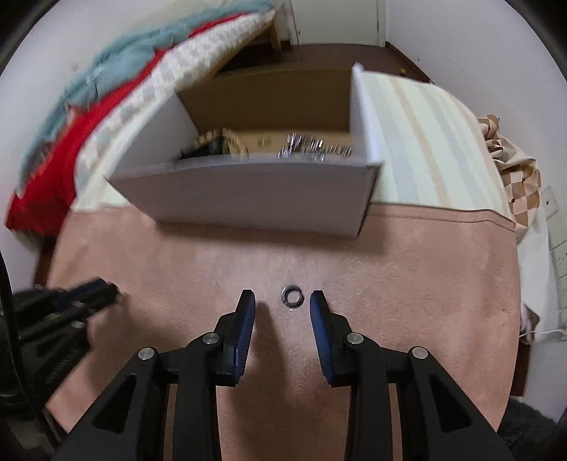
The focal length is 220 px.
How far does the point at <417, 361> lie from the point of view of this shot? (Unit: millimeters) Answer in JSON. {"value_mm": 59}
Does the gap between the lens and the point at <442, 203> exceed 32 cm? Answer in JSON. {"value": false}
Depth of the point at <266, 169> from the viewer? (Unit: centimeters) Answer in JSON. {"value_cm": 9.5}
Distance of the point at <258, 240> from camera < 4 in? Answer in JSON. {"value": false}
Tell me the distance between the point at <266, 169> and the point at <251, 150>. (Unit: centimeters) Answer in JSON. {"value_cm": 11.2}
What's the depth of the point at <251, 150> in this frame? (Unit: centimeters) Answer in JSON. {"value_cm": 19.1}
